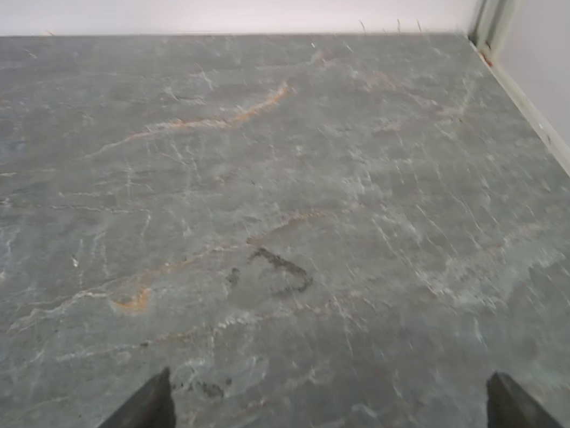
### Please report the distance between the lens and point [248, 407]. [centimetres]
17.8 centimetres

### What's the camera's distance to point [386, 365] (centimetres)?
18.5 centimetres

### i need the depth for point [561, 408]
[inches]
6.6 inches

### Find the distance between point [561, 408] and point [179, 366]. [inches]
7.4 inches

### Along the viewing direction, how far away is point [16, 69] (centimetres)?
36.9 centimetres

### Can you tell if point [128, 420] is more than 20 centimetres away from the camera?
No

